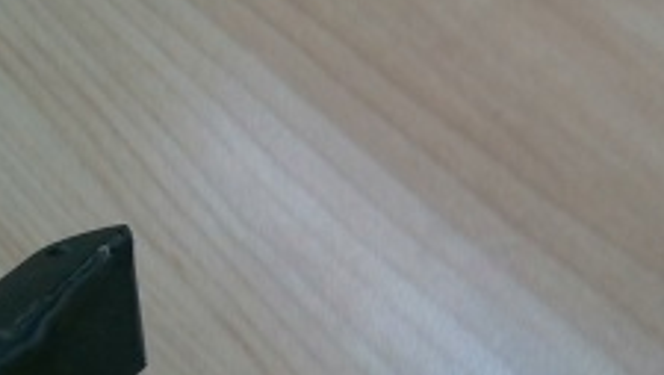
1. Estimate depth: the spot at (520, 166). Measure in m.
Estimated at 0.159 m.
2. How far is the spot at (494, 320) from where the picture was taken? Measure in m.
I'd estimate 0.139 m.
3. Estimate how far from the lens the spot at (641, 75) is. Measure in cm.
About 17.0 cm from the camera.
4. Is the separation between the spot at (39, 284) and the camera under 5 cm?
No
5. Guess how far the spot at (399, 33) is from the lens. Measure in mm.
The spot at (399, 33) sits about 186 mm away.
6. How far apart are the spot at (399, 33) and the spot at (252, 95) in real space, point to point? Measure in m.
I get 0.046 m.
